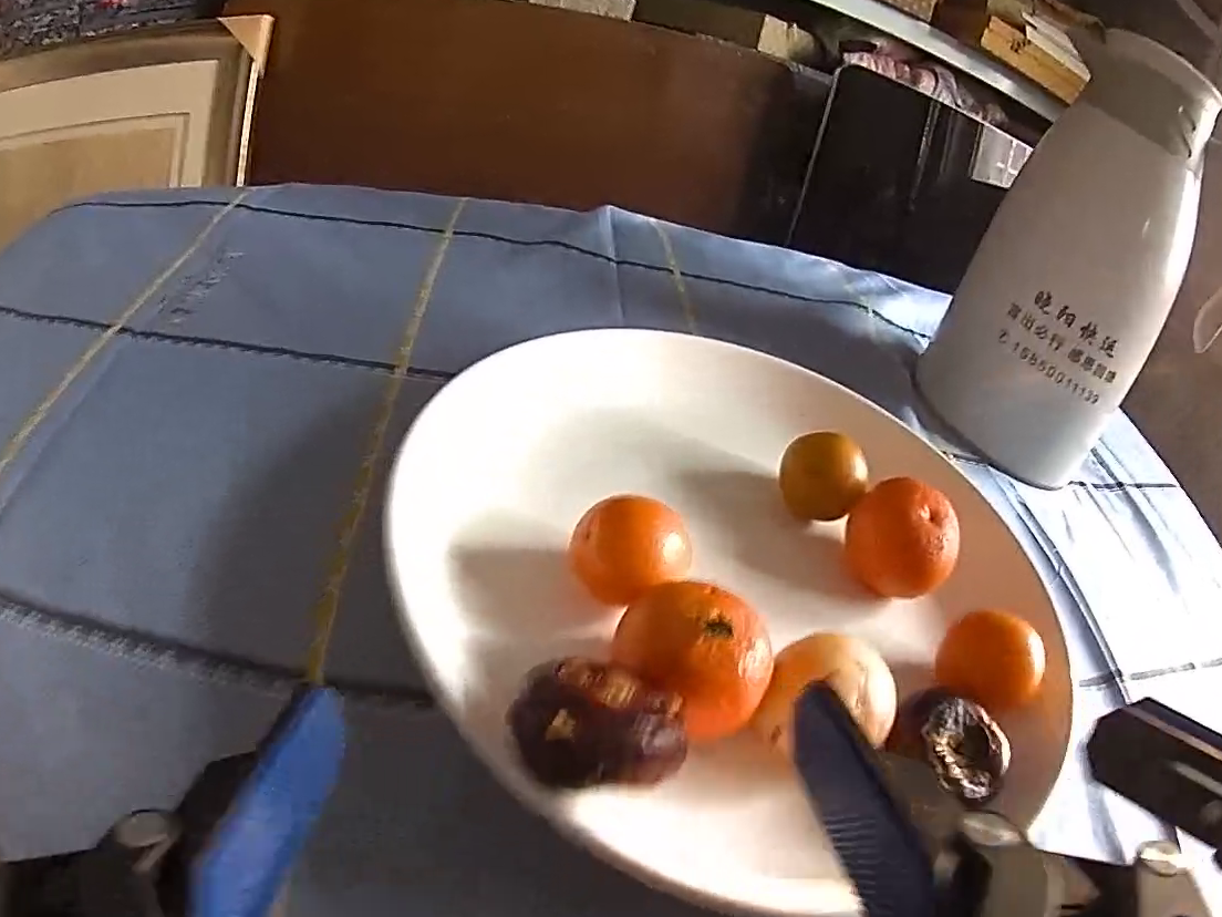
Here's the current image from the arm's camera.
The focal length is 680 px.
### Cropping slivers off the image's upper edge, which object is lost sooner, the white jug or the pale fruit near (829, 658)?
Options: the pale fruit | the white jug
the white jug

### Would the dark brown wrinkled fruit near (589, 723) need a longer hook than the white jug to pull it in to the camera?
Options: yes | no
no

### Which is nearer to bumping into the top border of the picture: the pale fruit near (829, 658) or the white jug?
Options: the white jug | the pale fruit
the white jug

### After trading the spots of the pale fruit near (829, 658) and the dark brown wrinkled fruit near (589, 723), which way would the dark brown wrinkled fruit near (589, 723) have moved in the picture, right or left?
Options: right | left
right

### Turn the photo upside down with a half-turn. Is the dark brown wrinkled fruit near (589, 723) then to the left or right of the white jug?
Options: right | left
right

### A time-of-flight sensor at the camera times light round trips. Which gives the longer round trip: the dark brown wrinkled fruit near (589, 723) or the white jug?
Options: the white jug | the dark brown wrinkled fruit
the white jug

